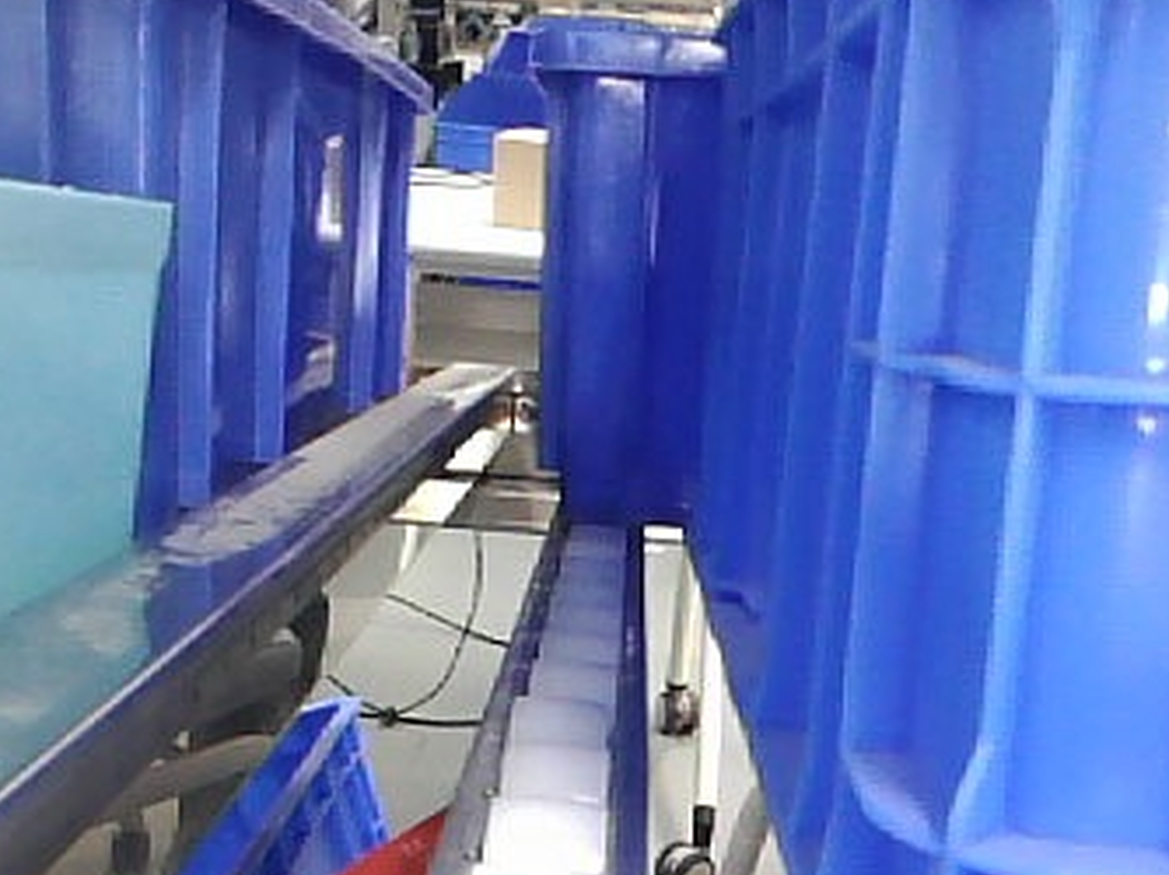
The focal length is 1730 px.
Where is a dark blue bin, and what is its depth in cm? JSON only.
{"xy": [631, 89], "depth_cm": 58.5}
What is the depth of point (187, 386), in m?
0.508
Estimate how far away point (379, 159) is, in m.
0.735
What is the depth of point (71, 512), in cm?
43.8
